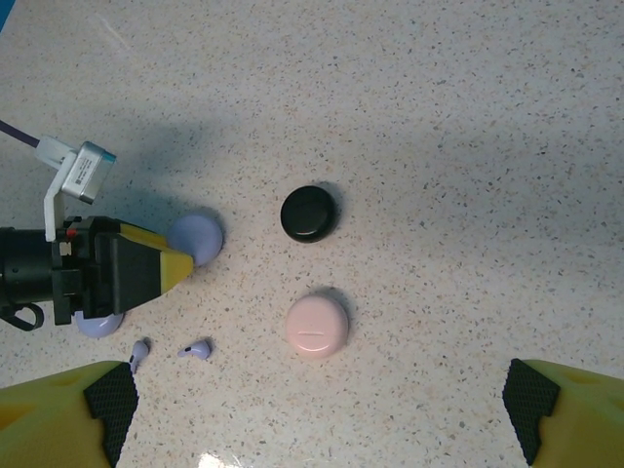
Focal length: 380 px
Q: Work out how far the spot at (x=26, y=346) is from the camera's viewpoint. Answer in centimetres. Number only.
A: 40.7
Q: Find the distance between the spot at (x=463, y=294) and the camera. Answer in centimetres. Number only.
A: 27.5
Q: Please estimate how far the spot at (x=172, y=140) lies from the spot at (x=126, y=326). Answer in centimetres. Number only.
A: 20.0
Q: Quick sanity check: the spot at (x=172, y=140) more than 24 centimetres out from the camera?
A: Yes.
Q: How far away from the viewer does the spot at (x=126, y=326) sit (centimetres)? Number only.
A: 36.9
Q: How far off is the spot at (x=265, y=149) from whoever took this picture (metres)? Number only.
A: 0.371
